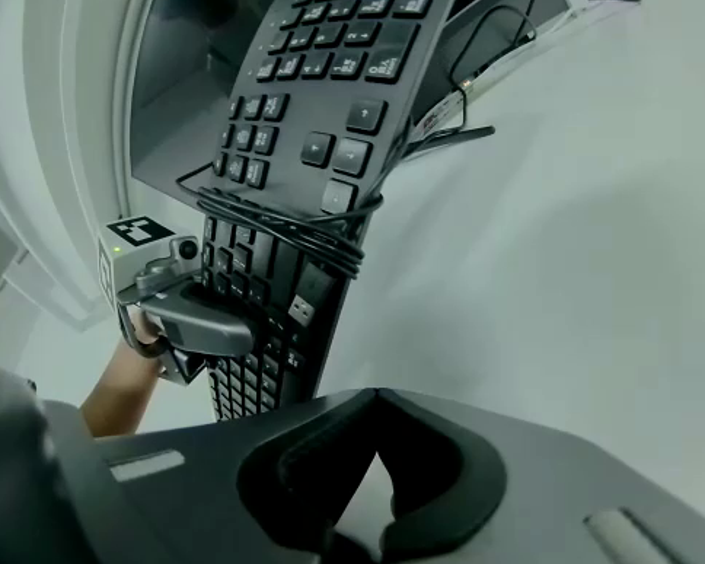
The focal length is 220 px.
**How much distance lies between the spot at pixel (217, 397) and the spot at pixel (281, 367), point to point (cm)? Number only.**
11.7

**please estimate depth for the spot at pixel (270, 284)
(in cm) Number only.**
14.0

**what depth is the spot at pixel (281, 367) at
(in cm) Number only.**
15.1

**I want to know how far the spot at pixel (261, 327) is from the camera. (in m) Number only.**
0.150

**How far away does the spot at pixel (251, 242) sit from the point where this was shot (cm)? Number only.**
13.9

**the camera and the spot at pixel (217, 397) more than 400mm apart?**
No

